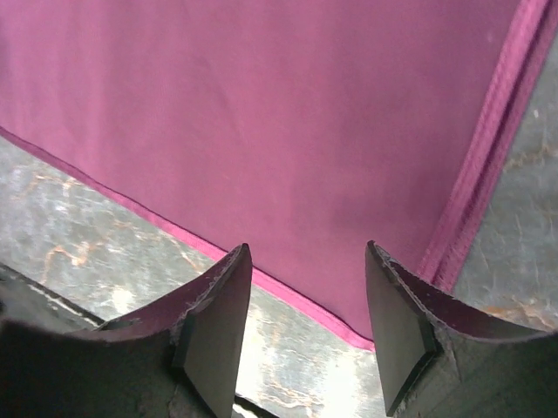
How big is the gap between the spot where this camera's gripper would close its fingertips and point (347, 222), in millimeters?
34

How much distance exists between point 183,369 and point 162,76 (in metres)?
0.20

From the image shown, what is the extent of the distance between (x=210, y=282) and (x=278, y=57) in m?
0.12

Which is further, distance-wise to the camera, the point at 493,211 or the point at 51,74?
the point at 51,74

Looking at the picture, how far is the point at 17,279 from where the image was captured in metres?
0.41

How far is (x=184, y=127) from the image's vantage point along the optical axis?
22.3 centimetres

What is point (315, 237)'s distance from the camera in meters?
0.19

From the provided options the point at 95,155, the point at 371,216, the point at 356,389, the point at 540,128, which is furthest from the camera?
the point at 95,155

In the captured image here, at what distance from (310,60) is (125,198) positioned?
171 mm

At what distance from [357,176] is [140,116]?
149mm

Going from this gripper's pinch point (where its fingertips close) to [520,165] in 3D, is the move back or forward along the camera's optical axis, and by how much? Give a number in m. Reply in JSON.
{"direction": "back", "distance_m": 0.020}

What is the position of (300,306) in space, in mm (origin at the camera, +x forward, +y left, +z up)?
(202, -12, -52)

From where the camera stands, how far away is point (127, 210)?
0.903 ft

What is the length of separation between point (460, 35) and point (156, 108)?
0.566 feet

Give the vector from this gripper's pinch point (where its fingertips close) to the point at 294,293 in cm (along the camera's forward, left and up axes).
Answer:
(5.3, 0.3, -2.8)

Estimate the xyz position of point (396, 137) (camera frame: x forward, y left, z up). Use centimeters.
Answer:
(15.3, -4.9, 3.0)

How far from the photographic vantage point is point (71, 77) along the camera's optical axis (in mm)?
280

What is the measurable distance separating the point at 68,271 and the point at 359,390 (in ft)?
0.91

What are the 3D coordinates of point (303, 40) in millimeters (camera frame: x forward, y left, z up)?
(169, -11, 76)

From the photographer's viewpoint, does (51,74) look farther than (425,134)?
Yes

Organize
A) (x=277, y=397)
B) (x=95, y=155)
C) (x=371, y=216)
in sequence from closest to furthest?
(x=371, y=216) → (x=277, y=397) → (x=95, y=155)

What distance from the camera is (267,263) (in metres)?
0.21

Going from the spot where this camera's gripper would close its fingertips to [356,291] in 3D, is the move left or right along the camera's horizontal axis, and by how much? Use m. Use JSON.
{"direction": "right", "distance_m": 0.026}

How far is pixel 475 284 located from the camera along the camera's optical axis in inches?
5.77

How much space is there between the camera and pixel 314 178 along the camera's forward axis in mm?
180

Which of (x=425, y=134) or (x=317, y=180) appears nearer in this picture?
(x=425, y=134)

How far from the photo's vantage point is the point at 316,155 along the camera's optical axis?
176 millimetres
